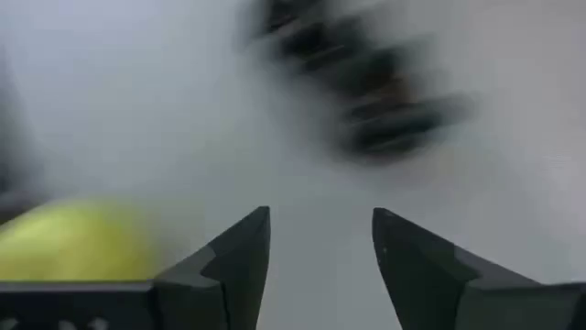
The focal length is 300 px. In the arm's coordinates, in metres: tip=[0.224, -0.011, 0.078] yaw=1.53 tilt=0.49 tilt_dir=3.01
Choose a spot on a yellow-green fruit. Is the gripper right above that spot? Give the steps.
Yellow-green fruit: at (78, 240)
Going straight down, the gripper lands at: (306, 214)
Offset right in the image ≈ -0.135 m
Offset up in the image ≈ -0.013 m
Image right, in the arm's axes = (cos(yaw), sin(yaw)) = (cos(1.53), sin(1.53)) = (0.041, 0.999)
Image up, in the arm's axes = (-sin(yaw), cos(yaw)) = (-0.999, 0.041)
Move = offset right × image right + offset up × image up = -0.135 × (0.041, 0.999) + (-0.013) × (-0.999, 0.041) = (0.007, -0.135) m
Target = tip + move = (0.224, -0.011) + (0.007, -0.135) = (0.231, -0.146) m
Length of the move = √(0.007² + (-0.135)²) = 0.135 m
Lined up (within 0.02 m)? 0.135 ≥ 0.02, so no
